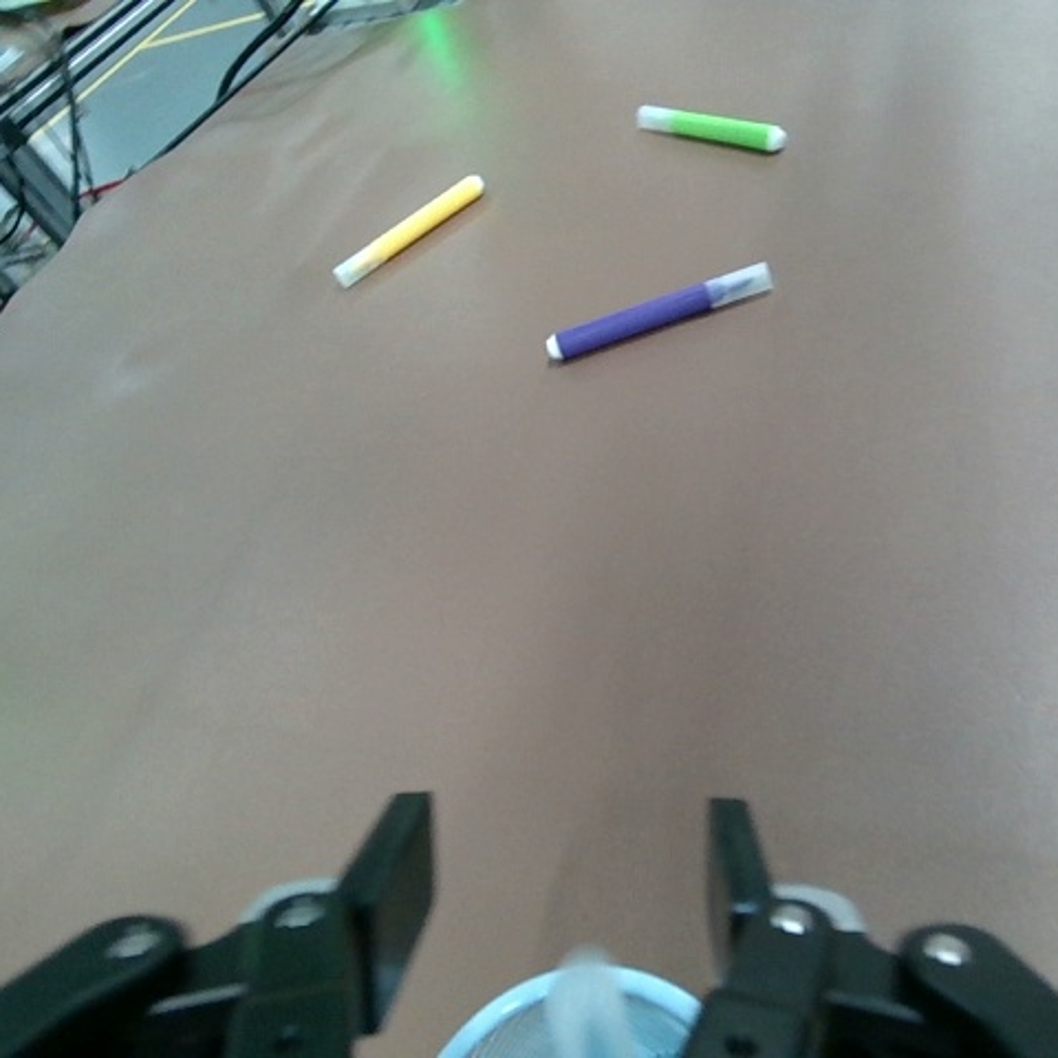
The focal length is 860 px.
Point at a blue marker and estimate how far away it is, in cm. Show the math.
Pixel: (750, 281)
Edges: (547, 351), (770, 274)
Span in the image = √((770 - 547)² + (351 - 274)²) = 236 px
Physical span ≈ 13.4 cm
Depth = focal length × physical span / span in the image = 860 × 13.4 / 236 = 48.8 cm
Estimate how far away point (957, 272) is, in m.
0.45
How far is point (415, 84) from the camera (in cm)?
83.5
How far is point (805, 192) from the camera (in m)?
0.53
